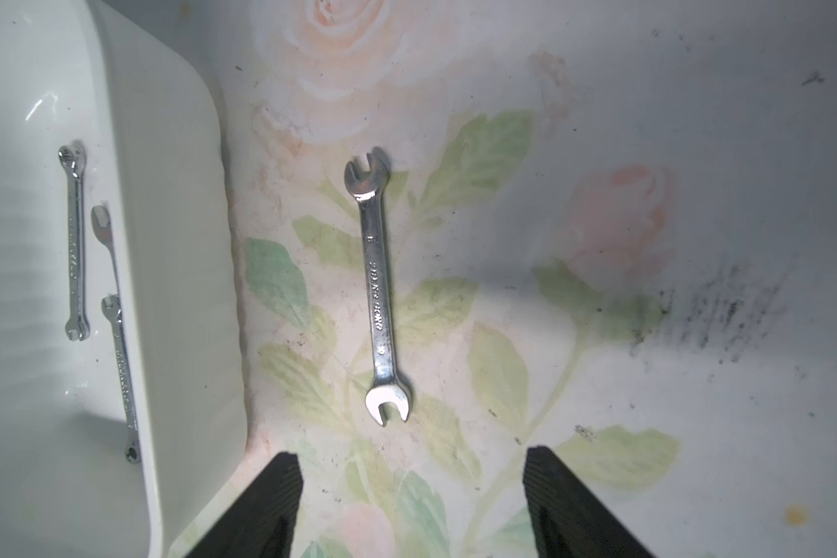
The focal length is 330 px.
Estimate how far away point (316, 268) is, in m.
0.171
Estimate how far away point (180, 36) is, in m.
0.174
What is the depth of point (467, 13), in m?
0.140
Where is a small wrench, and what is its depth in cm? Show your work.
Location: (364, 183)
Edge pixels: (366, 172), (387, 402)
Span in the image = sqrt((387 - 366)^2 + (402 - 172)^2) = 231 px
Actual span ≈ 10.5 cm
Distance from the camera = focal length * actual span / span in the image = 330 * 10.5 / 231 = 15.0 cm
